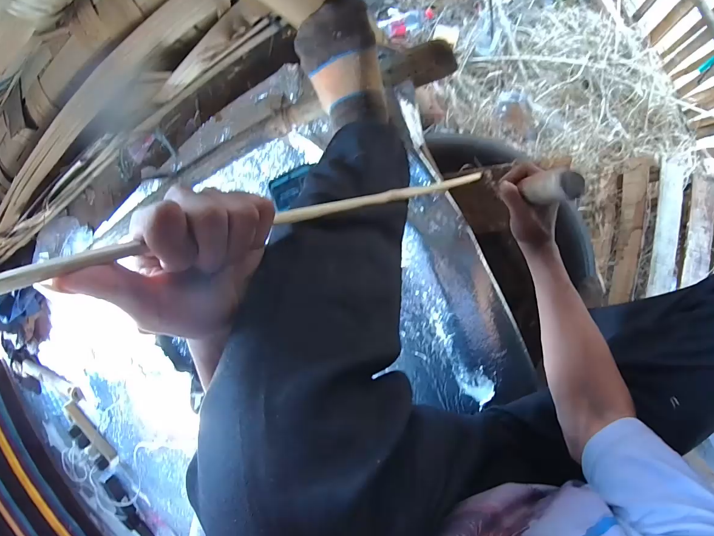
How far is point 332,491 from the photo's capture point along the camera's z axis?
0.416 feet

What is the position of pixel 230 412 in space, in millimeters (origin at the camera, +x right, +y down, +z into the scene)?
(-57, 61, 148)

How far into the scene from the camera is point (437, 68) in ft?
1.539

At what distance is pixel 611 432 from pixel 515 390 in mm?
241

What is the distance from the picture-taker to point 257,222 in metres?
0.191

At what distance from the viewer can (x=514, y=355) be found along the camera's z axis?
495 millimetres

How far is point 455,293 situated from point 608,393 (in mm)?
245

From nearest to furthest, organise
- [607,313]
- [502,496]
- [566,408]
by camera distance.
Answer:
[502,496], [566,408], [607,313]

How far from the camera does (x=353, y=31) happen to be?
0.358m

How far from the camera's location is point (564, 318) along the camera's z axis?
358 mm

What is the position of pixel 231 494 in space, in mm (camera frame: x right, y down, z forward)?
(-55, 90, 125)

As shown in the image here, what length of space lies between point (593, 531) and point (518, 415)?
0.754 ft

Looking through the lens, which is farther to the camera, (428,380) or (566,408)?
(428,380)

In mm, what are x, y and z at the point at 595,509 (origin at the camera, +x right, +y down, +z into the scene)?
(179, 194, 203)

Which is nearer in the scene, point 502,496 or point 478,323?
point 502,496

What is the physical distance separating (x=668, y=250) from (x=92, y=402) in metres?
1.507

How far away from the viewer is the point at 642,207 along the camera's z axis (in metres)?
0.626

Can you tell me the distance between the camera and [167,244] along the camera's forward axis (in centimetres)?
15.0

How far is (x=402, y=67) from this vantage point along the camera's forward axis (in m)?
0.465

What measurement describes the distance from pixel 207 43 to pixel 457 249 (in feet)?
1.443

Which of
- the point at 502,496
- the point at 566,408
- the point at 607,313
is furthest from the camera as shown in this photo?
the point at 607,313

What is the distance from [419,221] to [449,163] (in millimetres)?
232

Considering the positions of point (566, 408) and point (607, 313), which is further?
point (607, 313)
